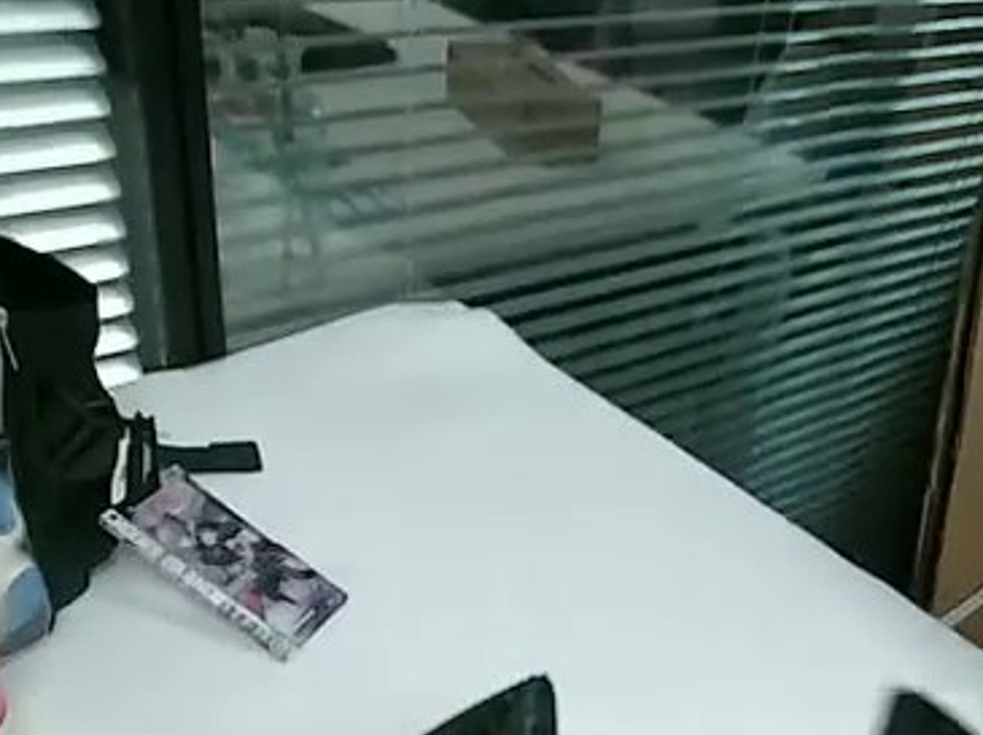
Q1. To drag the printed card at (x=227, y=564) toward the centre of the photo, which way should it be pulled, right or left?
(A) right
(B) left
A1. (A)

Q2. If a grasp were aimed at the exact centre of this view, on which side of the printed card at (x=227, y=564) would the gripper close, right or left?
(A) right
(B) left
A2. (A)

